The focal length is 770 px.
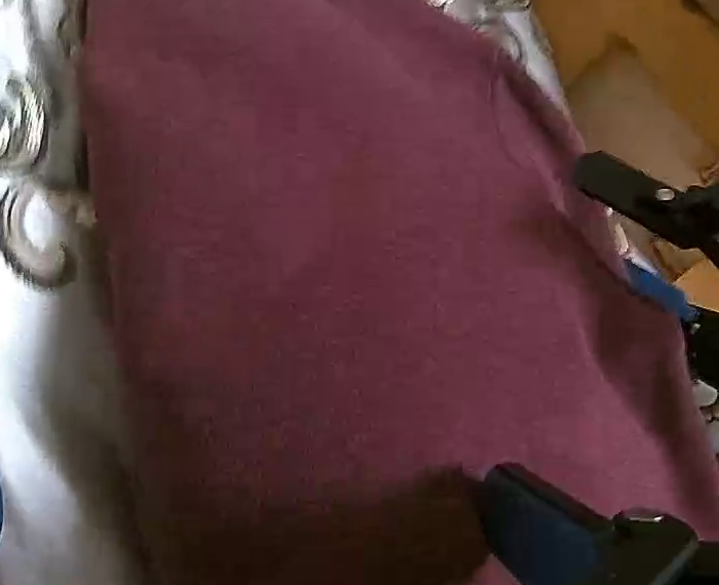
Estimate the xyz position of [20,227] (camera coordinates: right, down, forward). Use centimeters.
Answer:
(-8.9, -1.7, 18.9)

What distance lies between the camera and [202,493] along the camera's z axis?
0.15m

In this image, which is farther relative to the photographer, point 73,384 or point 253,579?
point 73,384

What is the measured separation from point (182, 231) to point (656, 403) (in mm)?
145

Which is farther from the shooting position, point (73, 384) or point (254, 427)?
point (73, 384)

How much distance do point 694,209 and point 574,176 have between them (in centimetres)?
4.6

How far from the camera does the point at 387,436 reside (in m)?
0.16

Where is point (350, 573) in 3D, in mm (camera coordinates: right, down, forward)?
(-1, 56, 148)

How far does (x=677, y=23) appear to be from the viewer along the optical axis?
0.45 meters

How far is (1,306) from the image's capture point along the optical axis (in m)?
0.17

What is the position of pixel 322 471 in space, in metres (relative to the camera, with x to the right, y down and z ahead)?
(-0.007, 0.036, 0.153)

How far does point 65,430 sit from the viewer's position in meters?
0.17

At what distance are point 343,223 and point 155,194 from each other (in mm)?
45

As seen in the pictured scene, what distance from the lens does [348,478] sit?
15.4cm

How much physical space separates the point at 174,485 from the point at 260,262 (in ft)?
0.17

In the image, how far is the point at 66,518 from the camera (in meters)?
0.16

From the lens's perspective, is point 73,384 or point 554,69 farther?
point 554,69

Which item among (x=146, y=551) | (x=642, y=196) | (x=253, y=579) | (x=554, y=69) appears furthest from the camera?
(x=554, y=69)

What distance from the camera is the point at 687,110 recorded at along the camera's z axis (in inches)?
17.99

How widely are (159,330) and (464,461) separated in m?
0.07

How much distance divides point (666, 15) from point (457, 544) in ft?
1.36

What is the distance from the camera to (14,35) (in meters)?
0.21

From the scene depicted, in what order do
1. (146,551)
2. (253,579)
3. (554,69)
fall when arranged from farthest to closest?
(554,69) > (146,551) > (253,579)
